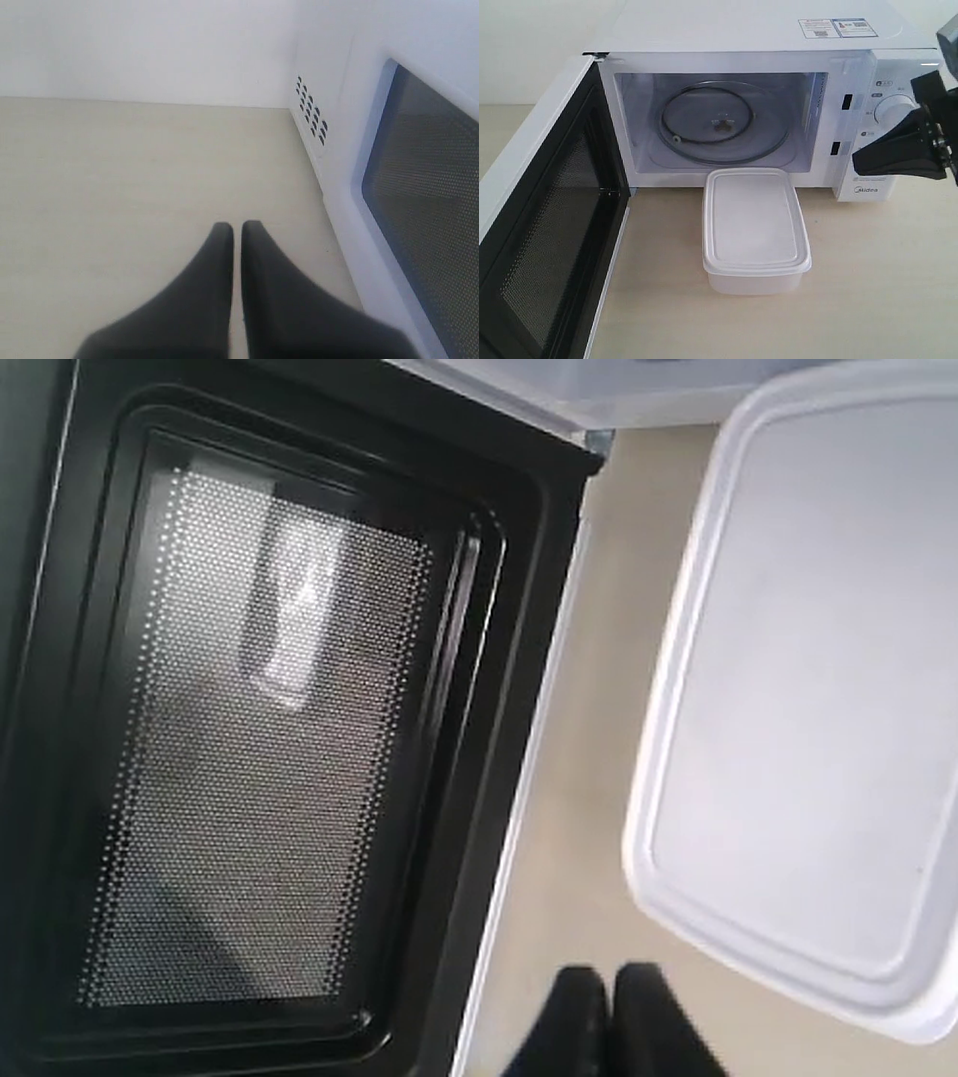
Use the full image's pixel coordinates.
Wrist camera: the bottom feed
> Is the container at pixel (x=866, y=686) sitting left or right of the fingertips?
Right.
> What is the vertical displacement of the container at pixel (x=866, y=686) from the gripper axis in the end effector's frame?
Up by 0.2 cm.
